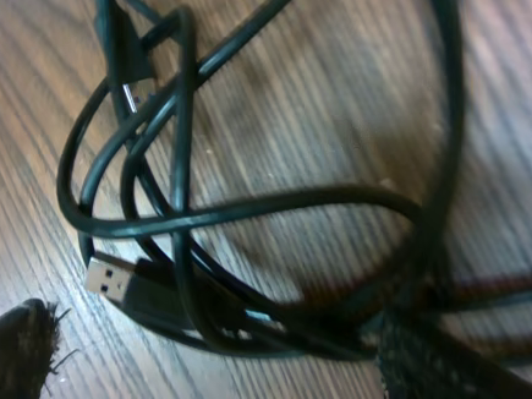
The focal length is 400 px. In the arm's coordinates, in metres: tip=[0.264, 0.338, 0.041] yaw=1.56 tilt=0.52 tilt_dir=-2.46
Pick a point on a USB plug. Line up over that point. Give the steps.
USB plug: pixel (110, 280)
Where the gripper would land: (260, 282)
Gap right in the picture ~ -0.036 m
Gap up in the picture ~ 0.005 m
Picture right, in the arm's axes = (cos(yaw), sin(yaw)) = (cos(1.56), sin(1.56)) = (0.011, 1.000)
Picture up, in the arm's axes = (-sin(yaw), cos(yaw)) = (-1.000, 0.011)
Move = gap right * picture right + gap up * picture up = -0.036 * (0.011, 1.000) + 0.005 * (-1.000, 0.011) = (-0.005, -0.036) m
Goal = tip + move = (0.264, 0.338) + (-0.005, -0.036) = (0.259, 0.302) m
Length of the move = sqrt((-0.005)**2 + (-0.036)**2) = 0.036 m
Lined up before moving (within 0.02 m)? 0.036 >= 0.02, so no
